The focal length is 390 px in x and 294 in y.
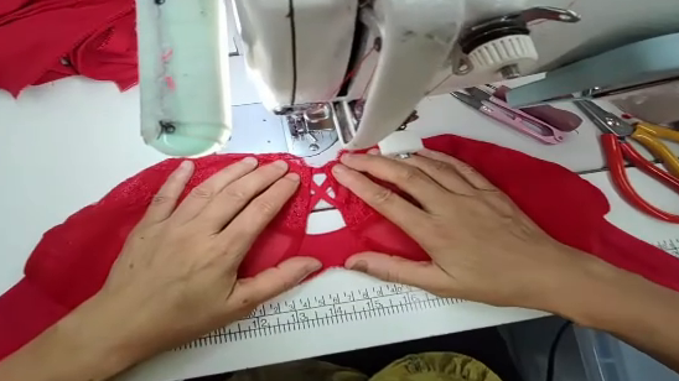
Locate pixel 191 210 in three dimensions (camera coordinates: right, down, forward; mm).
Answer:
(-96, 16, 253)

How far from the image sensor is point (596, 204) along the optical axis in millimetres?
307

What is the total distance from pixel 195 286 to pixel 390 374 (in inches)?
10.12

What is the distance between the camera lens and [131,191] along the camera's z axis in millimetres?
262

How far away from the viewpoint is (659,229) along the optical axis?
33.0 cm

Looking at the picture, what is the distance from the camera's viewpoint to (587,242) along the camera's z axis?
0.313m

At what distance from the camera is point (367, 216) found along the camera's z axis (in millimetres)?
292

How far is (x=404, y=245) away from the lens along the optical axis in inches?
11.39

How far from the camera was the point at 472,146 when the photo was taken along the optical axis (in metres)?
0.304

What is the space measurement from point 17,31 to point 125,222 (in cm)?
20.3

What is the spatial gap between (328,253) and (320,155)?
9.3 cm

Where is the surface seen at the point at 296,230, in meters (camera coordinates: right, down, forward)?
(-0.032, 0.036, 0.286)

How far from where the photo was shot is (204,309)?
0.241 m

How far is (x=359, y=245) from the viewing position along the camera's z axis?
0.951 ft

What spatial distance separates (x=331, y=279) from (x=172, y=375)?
121 mm

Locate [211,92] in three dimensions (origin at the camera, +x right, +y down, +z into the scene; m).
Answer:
(-0.039, -0.039, 0.110)
